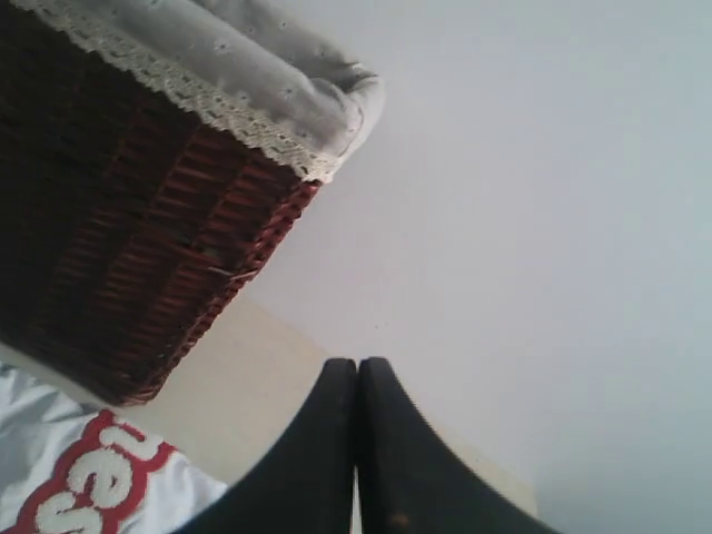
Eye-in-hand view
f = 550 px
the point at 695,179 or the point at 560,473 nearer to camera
The point at 695,179.
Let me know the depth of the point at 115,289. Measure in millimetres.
Approximately 457 millimeters.
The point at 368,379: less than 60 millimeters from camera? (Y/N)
N.
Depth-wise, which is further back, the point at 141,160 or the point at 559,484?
The point at 559,484.
